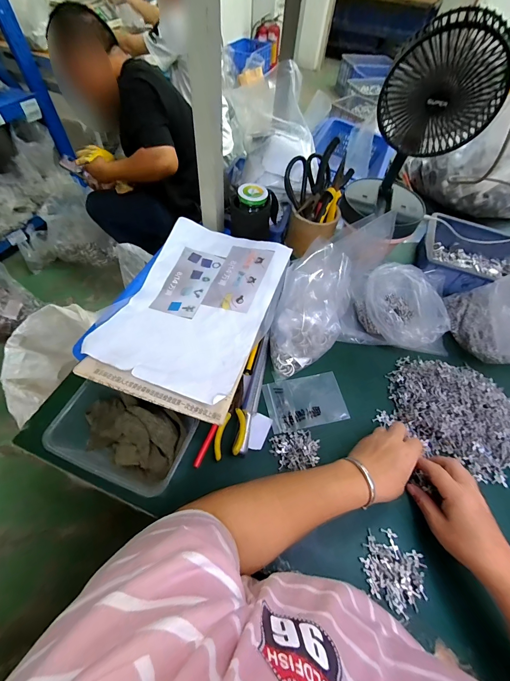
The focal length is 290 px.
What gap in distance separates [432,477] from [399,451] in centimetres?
6.0

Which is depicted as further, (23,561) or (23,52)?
(23,52)

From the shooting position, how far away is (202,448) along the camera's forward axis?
1.292ft

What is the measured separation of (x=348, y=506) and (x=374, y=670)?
12.6 cm

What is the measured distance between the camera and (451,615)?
319mm

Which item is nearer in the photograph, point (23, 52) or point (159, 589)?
point (159, 589)

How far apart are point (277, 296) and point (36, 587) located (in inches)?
45.54

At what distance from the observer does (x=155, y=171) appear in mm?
971

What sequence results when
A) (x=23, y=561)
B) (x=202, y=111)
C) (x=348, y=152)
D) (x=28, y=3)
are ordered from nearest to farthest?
(x=202, y=111), (x=348, y=152), (x=23, y=561), (x=28, y=3)

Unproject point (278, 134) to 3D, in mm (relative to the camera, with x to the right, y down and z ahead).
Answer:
(49, -422, 585)

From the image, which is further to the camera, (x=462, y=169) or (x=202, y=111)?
(x=462, y=169)

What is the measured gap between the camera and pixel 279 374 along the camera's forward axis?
1.550 feet

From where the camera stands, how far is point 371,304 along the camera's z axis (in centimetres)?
49.8

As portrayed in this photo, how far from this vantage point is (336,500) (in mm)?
311

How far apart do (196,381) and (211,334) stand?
0.08m

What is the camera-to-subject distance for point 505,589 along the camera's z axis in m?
0.29

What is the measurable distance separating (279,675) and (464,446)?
1.318ft

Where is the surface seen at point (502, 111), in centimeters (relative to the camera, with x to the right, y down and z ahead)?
(59.5, -55.0, 68.5)

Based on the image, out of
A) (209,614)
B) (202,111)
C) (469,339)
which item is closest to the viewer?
(209,614)

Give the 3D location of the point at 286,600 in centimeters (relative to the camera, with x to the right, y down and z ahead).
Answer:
(2.4, 19.4, 21.3)

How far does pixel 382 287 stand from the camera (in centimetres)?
50.4

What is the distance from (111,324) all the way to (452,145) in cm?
60.6

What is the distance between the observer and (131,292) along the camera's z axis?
0.45 metres
